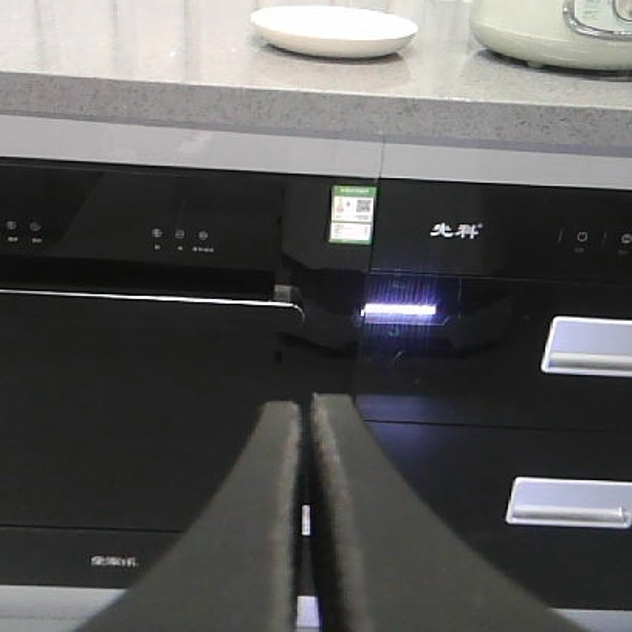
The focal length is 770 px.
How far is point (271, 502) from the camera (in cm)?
8.6
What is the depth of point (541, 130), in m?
0.743
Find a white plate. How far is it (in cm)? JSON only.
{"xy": [338, 41], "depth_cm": 81.7}
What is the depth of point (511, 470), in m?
0.959
